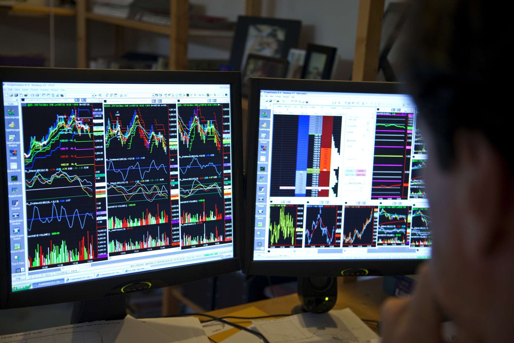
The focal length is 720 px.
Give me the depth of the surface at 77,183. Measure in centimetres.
The surface at 77,183 sits about 107.2 centimetres away.
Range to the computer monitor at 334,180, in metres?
The computer monitor at 334,180 sits about 1.207 metres away.
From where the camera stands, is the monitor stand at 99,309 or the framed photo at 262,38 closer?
Going with the monitor stand.
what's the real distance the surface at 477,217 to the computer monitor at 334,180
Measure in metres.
That's roughly 0.555 metres.
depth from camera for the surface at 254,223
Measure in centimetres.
Roughly 118.9 centimetres from the viewpoint.
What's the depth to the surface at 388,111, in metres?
Roughly 1.204 metres from the viewpoint.
